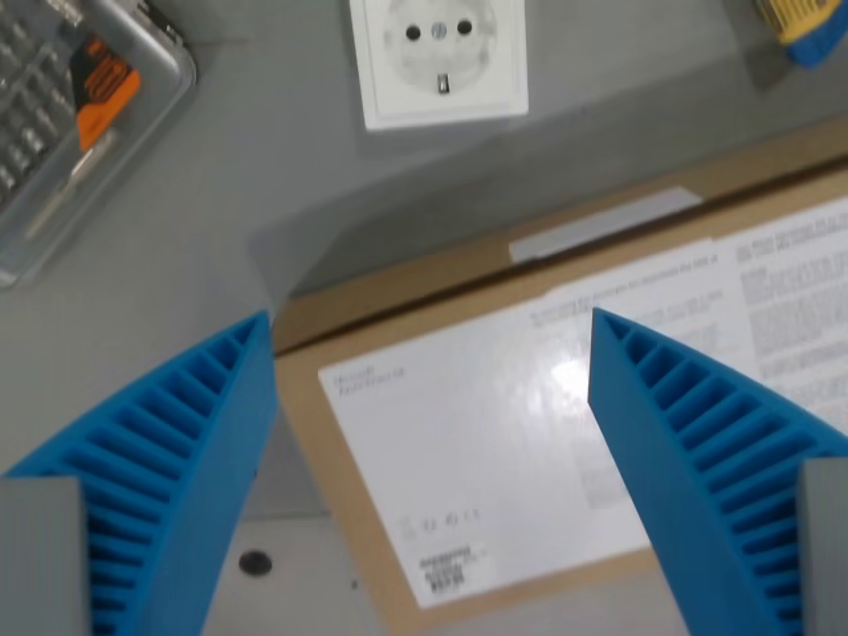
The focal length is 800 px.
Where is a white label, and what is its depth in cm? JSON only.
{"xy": [669, 202], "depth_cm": 31.1}
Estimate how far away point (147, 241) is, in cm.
36.3
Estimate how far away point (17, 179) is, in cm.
33.2
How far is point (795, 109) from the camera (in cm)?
34.3
